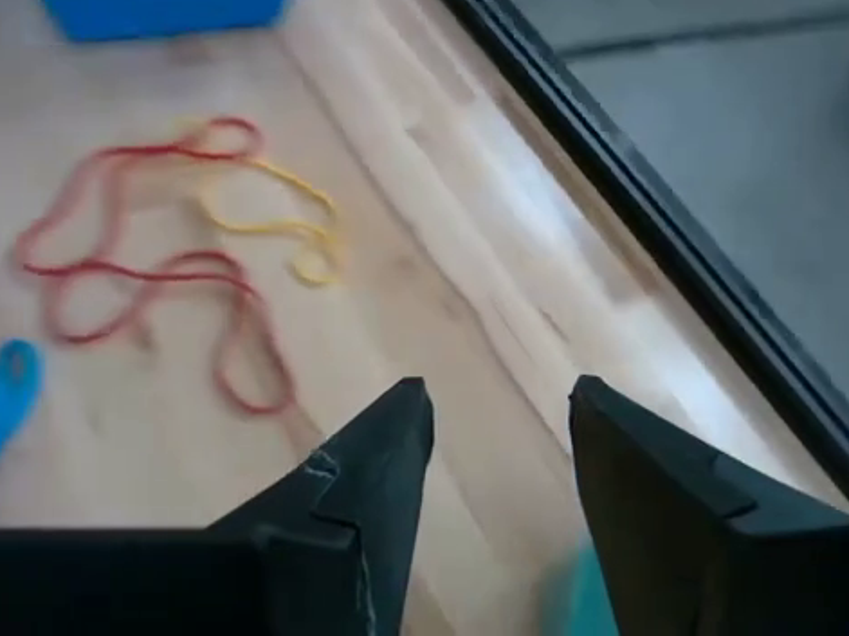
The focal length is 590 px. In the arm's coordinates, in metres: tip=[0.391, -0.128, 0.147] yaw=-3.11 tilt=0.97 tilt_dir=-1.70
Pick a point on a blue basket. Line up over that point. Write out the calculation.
Blue basket: at (128, 17)
Spot straight below the gripper: (393, 563)
Gap right in the picture: about -0.173 m
Gap up in the picture: about 0.276 m
Picture right, in the arm's axes = (cos(yaw), sin(yaw)) = (cos(-3.11), sin(-3.11)) = (-1.000, -0.032)
Picture up, in the arm's axes = (-sin(yaw), cos(yaw)) = (0.032, -1.000)
Move = gap right * picture right + gap up * picture up = -0.173 * (-1.000, -0.032) + 0.276 * (0.032, -1.000) = (0.182, -0.270) m
Target = tip + move = (0.391, -0.128) + (0.182, -0.270) = (0.573, -0.398) m
Length of the move = sqrt(0.182^2 + (-0.270)^2) = 0.326 m
Lined up before moving (within 0.02 m)? 0.326 >= 0.02, so no
